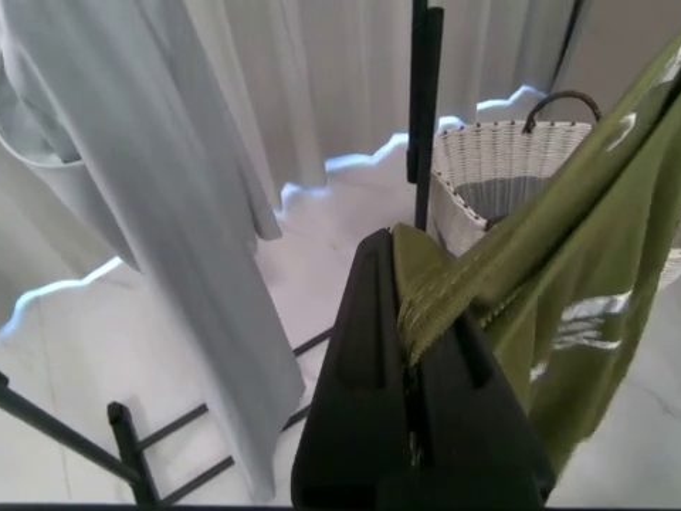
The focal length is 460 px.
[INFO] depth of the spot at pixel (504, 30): 1.47 meters.
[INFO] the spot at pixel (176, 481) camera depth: 0.96 meters.
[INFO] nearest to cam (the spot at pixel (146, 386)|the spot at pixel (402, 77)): The spot at pixel (146, 386).
